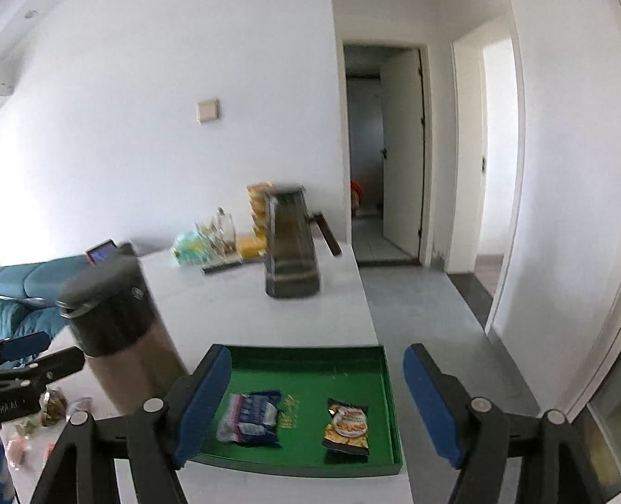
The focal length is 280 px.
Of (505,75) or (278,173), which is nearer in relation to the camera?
(278,173)

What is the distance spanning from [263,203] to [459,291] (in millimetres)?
1771

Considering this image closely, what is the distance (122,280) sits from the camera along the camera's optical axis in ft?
0.88

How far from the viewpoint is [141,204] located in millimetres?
1066

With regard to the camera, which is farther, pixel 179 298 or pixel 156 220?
pixel 156 220

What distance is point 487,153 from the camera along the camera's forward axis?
74.21 inches

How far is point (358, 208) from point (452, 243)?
1.89 metres

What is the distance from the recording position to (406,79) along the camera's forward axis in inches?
83.82

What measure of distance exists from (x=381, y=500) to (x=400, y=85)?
9.363 feet

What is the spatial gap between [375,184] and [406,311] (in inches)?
93.46

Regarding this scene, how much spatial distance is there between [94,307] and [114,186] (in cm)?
109.4

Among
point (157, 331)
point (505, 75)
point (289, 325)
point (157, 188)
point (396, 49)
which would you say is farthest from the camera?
point (396, 49)

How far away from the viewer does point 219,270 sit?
0.81 m

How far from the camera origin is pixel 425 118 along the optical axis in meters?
2.06

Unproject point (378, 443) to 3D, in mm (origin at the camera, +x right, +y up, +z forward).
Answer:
(88, -249, 301)

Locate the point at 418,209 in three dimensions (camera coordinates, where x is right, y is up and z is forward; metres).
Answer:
(0.985, 0.400, 2.459)

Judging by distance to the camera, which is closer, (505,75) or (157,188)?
(157,188)

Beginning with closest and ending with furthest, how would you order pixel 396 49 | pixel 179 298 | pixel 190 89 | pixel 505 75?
1. pixel 179 298
2. pixel 190 89
3. pixel 505 75
4. pixel 396 49

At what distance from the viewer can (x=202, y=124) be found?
934 millimetres

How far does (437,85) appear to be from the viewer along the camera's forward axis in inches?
71.09

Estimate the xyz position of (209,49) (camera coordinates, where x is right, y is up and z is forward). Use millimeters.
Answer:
(-378, 765, 811)

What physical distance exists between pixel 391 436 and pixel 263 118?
3.237 feet

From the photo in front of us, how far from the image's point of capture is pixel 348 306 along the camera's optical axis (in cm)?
61.3
